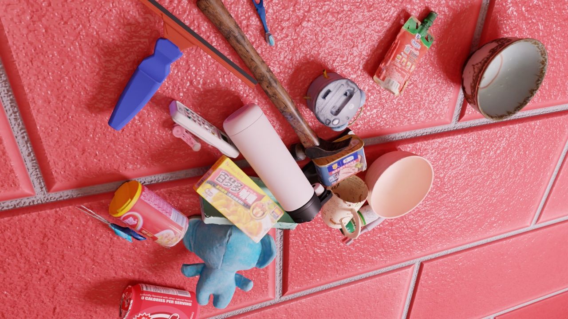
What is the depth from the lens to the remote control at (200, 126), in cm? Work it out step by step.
Edge pixels: (169, 106), (239, 154)
Physical size across the view ≈ 13.7 cm
Size in the image = √((239 − 169)² + (154 − 106)²) = 85 px
Focal length ≈ 410 px
Distance from the camera = focal length × physical size ÷ size in the image = 410 × 13.7 ÷ 85 = 66.1 cm
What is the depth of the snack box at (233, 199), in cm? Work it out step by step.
Edge pixels: (207, 171), (269, 229)
Physical size across the view ≈ 14.5 cm
Size in the image = √((269 − 207)² + (229 − 171)²) = 85 px
Distance from the camera = focal length × physical size ÷ size in the image = 410 × 14.5 ÷ 85 = 69.9 cm
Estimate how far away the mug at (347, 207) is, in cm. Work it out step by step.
Edge pixels: (351, 176), (351, 238)
Physical size across the view ≈ 12.5 cm
Size in the image = 238 − 176 = 62 px
Distance from the camera = focal length × physical size ÷ size in the image = 410 × 12.5 ÷ 62 = 82.7 cm
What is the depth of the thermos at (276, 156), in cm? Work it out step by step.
Edge pixels: (233, 112), (317, 214)
Physical size across the view ≈ 22.8 cm
Size in the image = √((317 − 233)² + (214 − 112)²) = 132 px
Distance from the camera = focal length × physical size ÷ size in the image = 410 × 22.8 ÷ 132 = 70.8 cm
